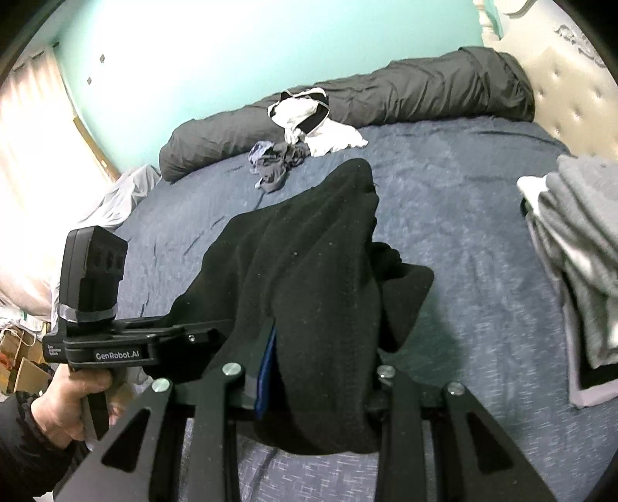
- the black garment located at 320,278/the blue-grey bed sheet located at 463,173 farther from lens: The blue-grey bed sheet.
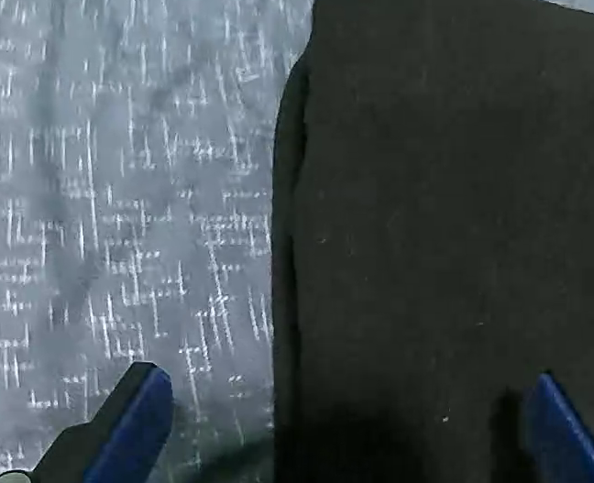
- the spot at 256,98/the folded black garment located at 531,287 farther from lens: The spot at 256,98.
